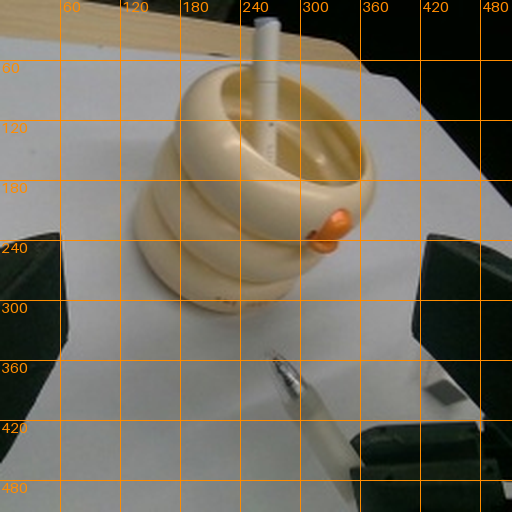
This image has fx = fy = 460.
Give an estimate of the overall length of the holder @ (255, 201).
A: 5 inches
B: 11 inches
A
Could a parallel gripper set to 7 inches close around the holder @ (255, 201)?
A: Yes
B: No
A
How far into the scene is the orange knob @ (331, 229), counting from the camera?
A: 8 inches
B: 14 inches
A
